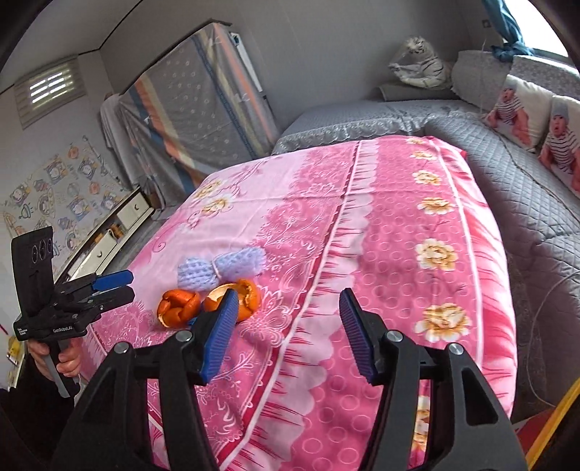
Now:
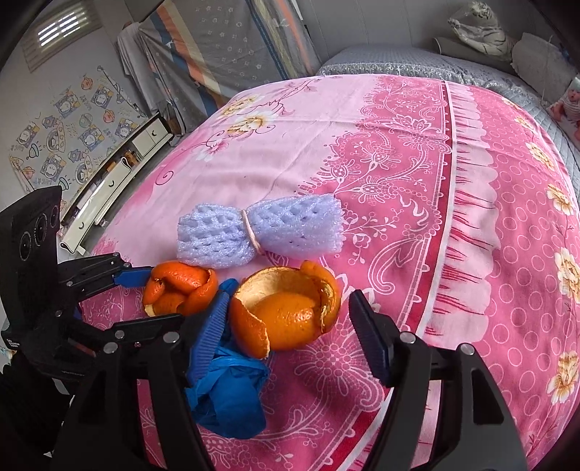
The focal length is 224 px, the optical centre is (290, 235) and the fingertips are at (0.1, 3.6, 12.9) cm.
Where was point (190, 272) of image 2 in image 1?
[185, 293]
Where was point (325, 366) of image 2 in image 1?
[253, 328]
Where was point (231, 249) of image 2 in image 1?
[206, 280]
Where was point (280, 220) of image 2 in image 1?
[230, 262]
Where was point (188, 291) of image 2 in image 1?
[183, 304]
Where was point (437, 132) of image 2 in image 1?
[336, 191]
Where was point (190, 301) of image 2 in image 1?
[185, 310]
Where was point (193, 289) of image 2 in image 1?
[186, 302]
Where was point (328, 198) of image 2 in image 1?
[257, 248]
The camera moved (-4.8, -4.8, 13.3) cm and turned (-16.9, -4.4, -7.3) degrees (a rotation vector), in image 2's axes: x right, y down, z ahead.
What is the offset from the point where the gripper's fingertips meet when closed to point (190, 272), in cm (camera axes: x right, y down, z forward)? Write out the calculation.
Match in image 1: (185, 293)
Lens distortion: too large to triangulate
Depth by eye ≈ 14.9 cm
Right of the camera ≈ -7.2 cm
Down from the camera ≈ 2.7 cm
Offset = (right, down, depth) − fingertips = (-7.2, 2.7, 14.9) − (0.1, 3.6, 12.9) = (-7.3, -0.9, 2.0) cm
Between the fingers? no
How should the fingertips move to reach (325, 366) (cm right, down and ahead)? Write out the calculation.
Match in image 1: (253, 328)
Lens distortion: significant, but it mostly cancels in the depth
With the camera's turn undone = (253, 328) rotated by (16.9, 4.4, 7.3) degrees = (266, 253)
Disparity in y = 253 − 366 = -113 px
Pixels from centre = 253 − 235 = 18 px
Depth = (focal length × move down − pixels from centre × move ahead) / disparity = (224 × (-4.8) − 18 × 13.3) / (-113) = (-1075.2 − 239.4) / (-113) = -1314.6 / (-113) = 11.6 cm
Right of the camera ≈ 2.1 cm
Down from the camera ≈ 7.8 cm
Offset = (right, down, depth) − fingertips = (2.1, 7.8, 11.6) − (0.1, 3.6, 12.9) = (2.0, 4.2, -1.3) cm
Between the fingers? no
